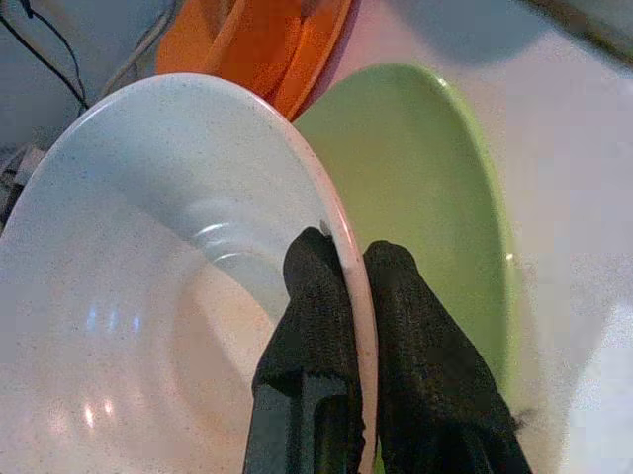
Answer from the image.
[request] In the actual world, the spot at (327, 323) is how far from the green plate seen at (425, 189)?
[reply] Close to 8.6 cm.
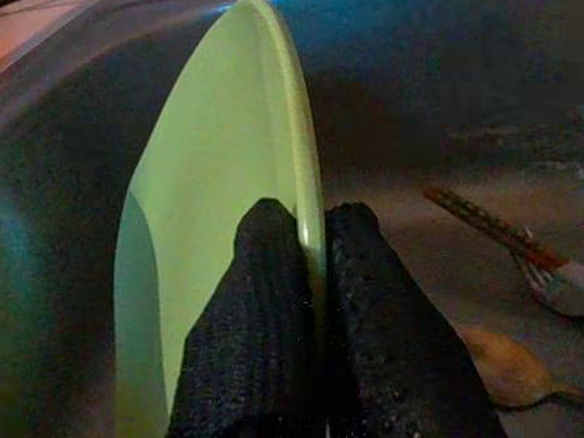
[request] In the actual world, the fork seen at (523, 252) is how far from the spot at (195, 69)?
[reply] Close to 23.9 cm.
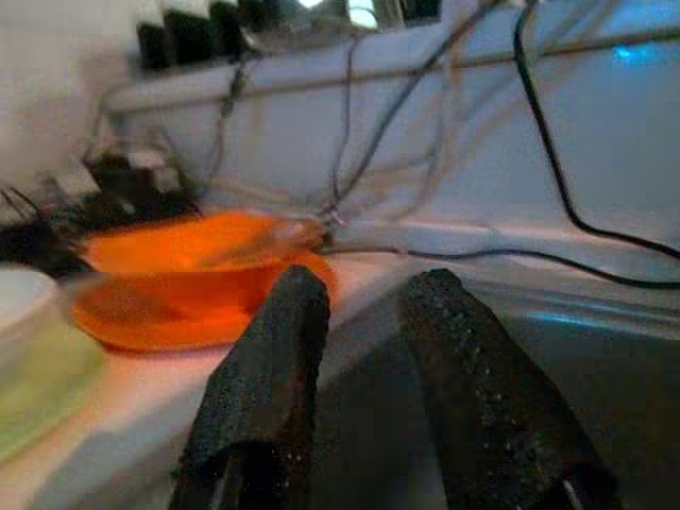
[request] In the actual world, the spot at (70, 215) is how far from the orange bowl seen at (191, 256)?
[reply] Close to 31.8 cm.
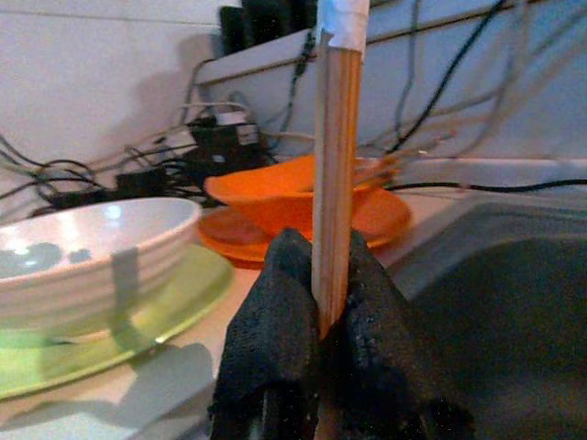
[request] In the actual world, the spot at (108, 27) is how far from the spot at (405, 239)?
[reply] Close to 66.7 cm.
